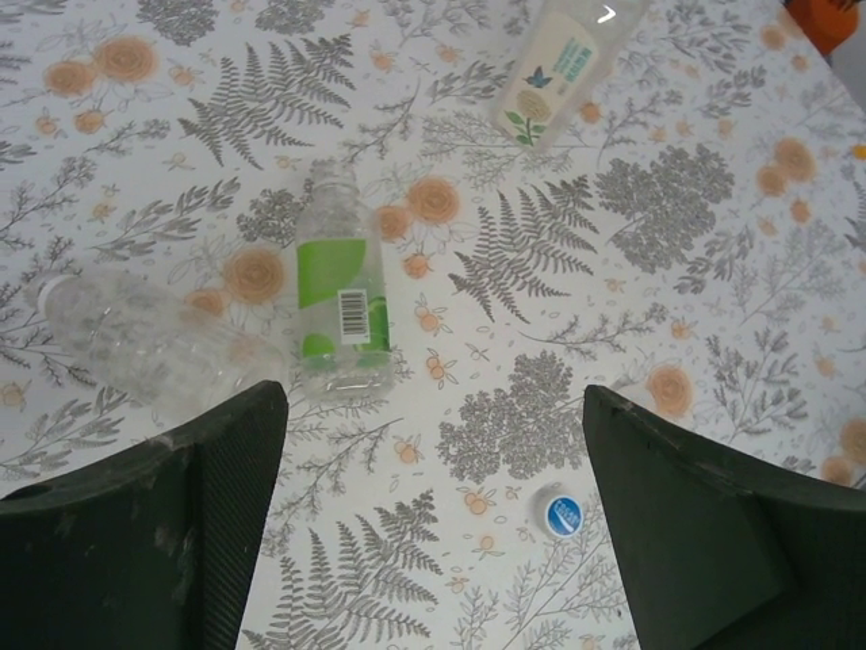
Check whether the bottle near (344, 341) measures more than 2 centimetres from side to side.
=> Yes.
What depth does the camera see the bottle near (344, 341) at? Answer in centimeters. Tell me briefly.
=> I'd estimate 31.5 centimetres.
